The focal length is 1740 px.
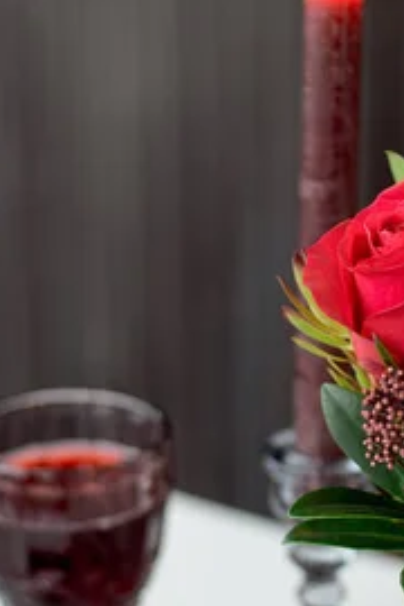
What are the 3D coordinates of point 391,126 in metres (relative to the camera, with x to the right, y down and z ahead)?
(0.26, -0.24, 2.40)

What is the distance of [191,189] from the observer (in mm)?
2234

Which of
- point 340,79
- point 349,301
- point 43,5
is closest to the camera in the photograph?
point 349,301

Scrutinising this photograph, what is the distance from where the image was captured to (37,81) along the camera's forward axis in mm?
2148

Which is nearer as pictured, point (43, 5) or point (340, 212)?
point (340, 212)

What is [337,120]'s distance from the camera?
855mm

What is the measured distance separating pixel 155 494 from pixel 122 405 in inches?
3.4

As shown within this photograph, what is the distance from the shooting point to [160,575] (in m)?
1.15

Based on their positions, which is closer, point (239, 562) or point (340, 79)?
point (340, 79)

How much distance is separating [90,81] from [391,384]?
1521 mm

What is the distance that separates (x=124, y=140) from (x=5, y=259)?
21 cm

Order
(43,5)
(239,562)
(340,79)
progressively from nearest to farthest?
(340,79), (239,562), (43,5)

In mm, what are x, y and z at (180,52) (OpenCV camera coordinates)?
(-26, -310, 2176)

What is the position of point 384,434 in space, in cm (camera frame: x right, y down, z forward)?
(7, 5, 69)

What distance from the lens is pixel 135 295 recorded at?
89.3 inches

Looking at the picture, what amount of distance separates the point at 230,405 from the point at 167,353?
12 cm

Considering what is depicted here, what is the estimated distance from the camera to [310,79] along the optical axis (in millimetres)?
854

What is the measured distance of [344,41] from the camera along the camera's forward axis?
838mm

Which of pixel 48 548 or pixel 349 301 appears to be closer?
pixel 349 301

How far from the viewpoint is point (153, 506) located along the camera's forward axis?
927 millimetres

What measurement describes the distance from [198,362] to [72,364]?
0.17 meters

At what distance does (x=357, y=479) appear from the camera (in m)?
0.90

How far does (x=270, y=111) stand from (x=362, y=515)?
5.02 feet
